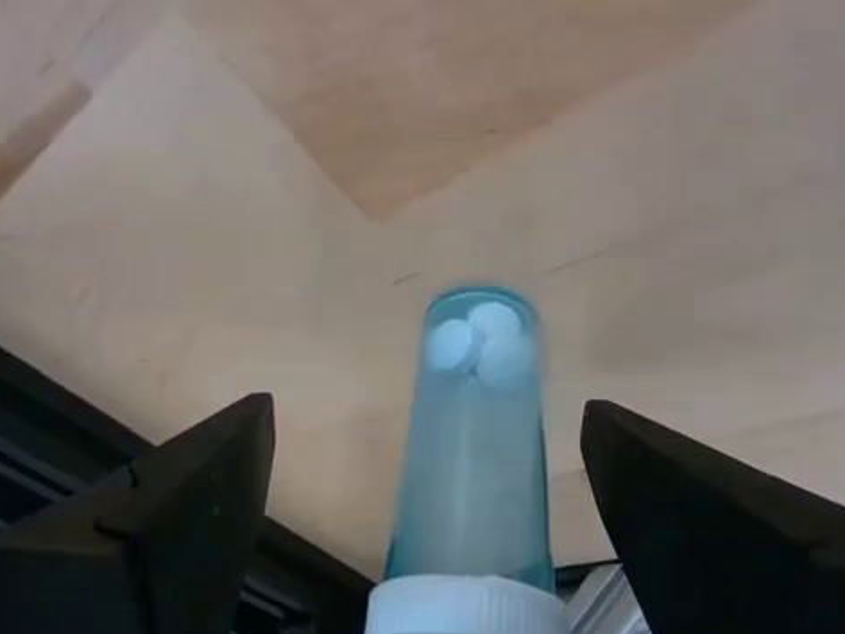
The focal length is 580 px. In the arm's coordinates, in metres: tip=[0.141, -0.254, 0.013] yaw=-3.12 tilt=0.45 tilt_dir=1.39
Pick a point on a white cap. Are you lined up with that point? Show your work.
White cap: pixel (428, 609)
Spot straight below the gripper: (440, 352)
Gap right in the picture ≈ -0.002 m
Gap up in the picture ≈ 0.020 m (as if seen from straight overhead; perspective puts the point's pixel below the landing spot)
Picture right, in the arm's axes = (cos(yaw), sin(yaw)) = (cos(-3.12), sin(-3.12)) = (-1.000, -0.022)
Picture up, in the arm's axes = (-sin(yaw), cos(yaw)) = (0.022, -1.000)
Move = gap right × picture right + gap up × picture up = -0.002 × (-1.000, -0.022) + 0.020 × (0.022, -1.000) = (0.002, -0.020) m
New position = tip + move = (0.141, -0.254) + (0.002, -0.020) = (0.143, -0.274) m
Distance to move = √(0.002² + (-0.020)²) = 0.02010 m
Lined up (within 0.02 m)? 0.02010 ≥ 0.02, so no
